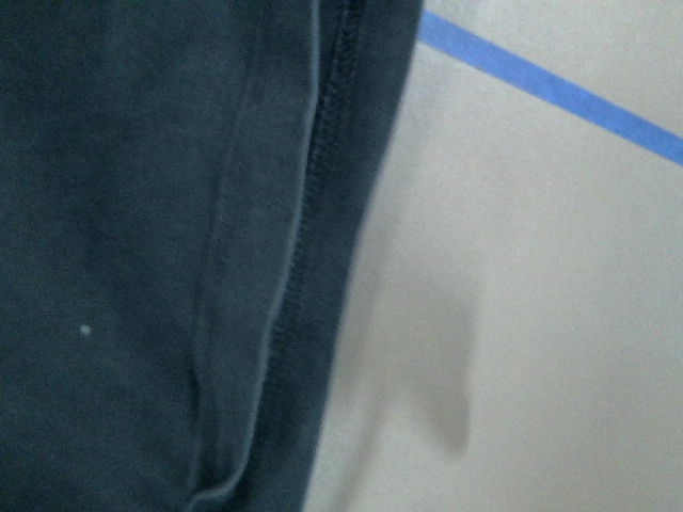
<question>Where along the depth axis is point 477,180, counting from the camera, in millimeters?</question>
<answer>165 millimeters, roughly.</answer>
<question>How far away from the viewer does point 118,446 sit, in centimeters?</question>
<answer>Estimated at 12.7 centimeters.</answer>
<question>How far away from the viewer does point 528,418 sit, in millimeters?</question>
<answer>That's 178 millimeters.</answer>
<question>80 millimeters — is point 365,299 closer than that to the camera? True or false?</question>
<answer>false</answer>
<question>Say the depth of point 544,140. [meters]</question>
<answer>About 0.172 meters.</answer>
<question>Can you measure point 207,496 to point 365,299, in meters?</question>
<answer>Looks like 0.071 meters.</answer>
